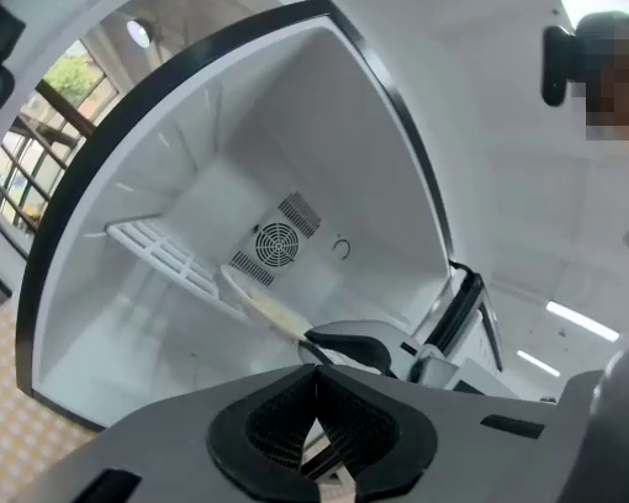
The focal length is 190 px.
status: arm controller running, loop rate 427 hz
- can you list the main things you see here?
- there's an open white compartment with a vent and a slotted rack, a pale plate-like item, grey and black gripper parts, a checkered surface, a window and some ceiling lights.
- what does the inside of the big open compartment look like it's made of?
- it looks like smooth white plastic.
- Determine whether pixel (464, 313) is positioned farther from the camera than pixel (386, 265).
- No
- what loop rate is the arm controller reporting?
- it's reporting a loop rate of 427 hz.
- Checking: how far is pixel (386, 151) from my camera right now?
- Pixel (386, 151) sits about 18.6 cm away.
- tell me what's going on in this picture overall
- the view is tilted and looks into an open, mostly empty white compartment that resembles a fridge, with a dark rim around it. a grey and black gripper is in the foreground, and another one seems to be holding a pale, flat item near a white slotted rack. a window shows on the left and bright lights on the right.
- Of pixel (139, 273) and the plate at pixel (264, 312), which sits deeper in the scene?
- Pixel (139, 273) is further away.
- Where along the depth axis is the fridge at pixel (358, 144), counting from the camera?
- Close to 20.2 cm.
